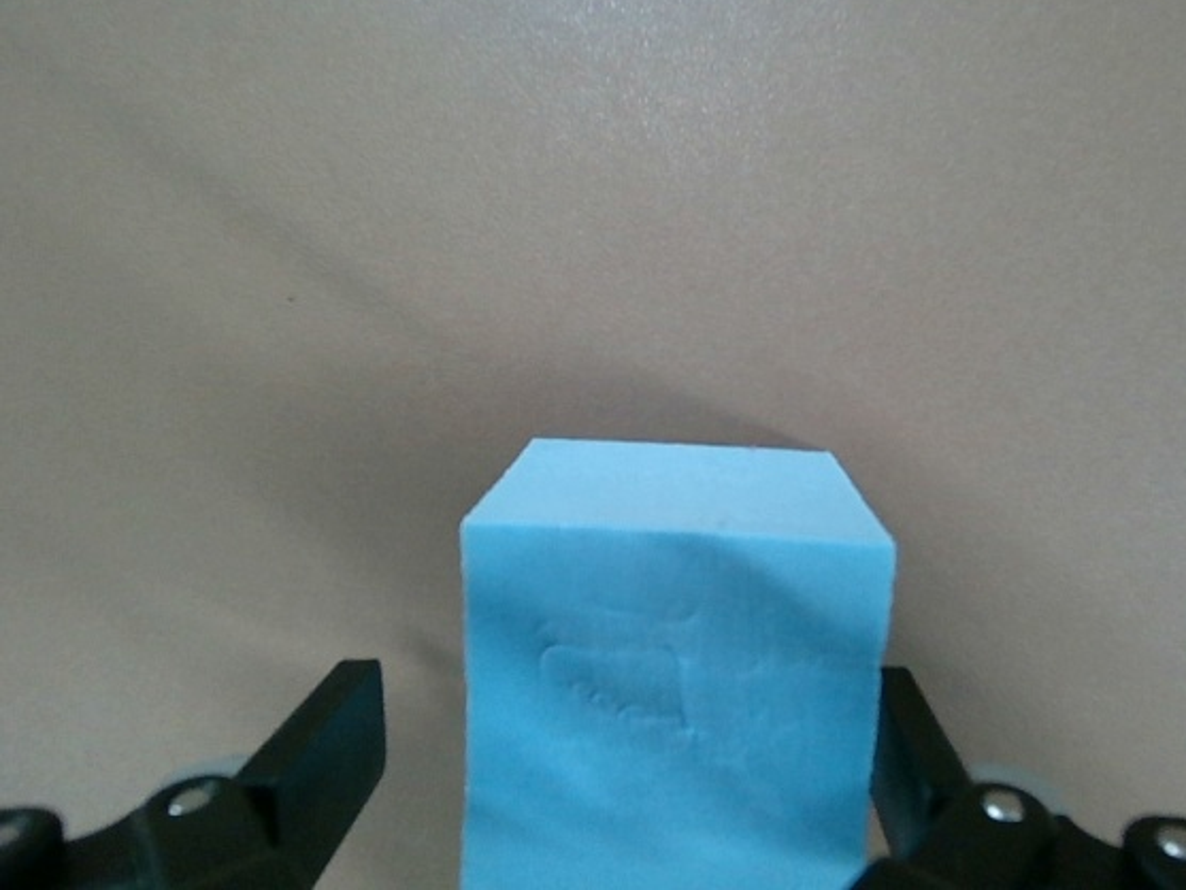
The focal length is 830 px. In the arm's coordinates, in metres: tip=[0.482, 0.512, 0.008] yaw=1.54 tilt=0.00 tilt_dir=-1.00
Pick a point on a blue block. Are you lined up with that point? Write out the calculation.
Blue block: pixel (676, 667)
Going straight down, the gripper lands at: (632, 682)
Error right in the image ≈ 0.009 m
Error up in the image ≈ 0.026 m
Image right, in the arm's axes = (cos(yaw), sin(yaw)) = (cos(1.54), sin(1.54)) = (0.031, 1.000)
Image up, in the arm's axes = (-sin(yaw), cos(yaw)) = (-1.000, 0.031)
Move = error right × image right + error up × image up = 0.009 × (0.031, 1.000) + 0.026 × (-1.000, 0.031) = (-0.026, 0.010) m
Target = tip + move = (0.482, 0.512) + (-0.026, 0.010) = (0.456, 0.522) m
Distance to move = √((-0.026)² + 0.010²) = 0.028 m
Lined up (within 0.02 m)? 0.028 ≥ 0.02, so no
